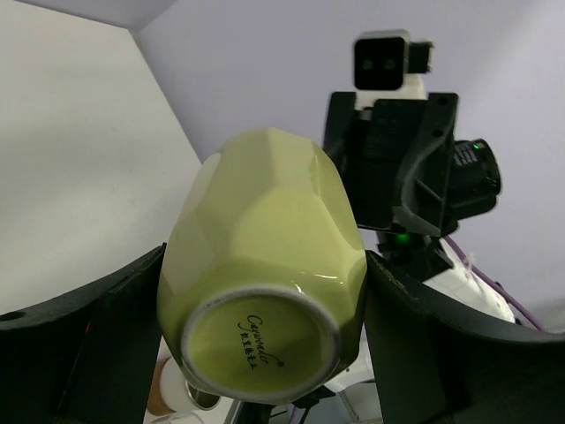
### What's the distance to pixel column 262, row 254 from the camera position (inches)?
3.6 inches.

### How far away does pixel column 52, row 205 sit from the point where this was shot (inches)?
16.6 inches.

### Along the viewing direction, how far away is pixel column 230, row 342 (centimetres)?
9.9 centimetres.

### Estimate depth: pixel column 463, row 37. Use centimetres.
65.1 centimetres.

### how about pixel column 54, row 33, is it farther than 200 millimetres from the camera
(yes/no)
Yes.

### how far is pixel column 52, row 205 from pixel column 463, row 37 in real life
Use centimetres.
74.4 centimetres.

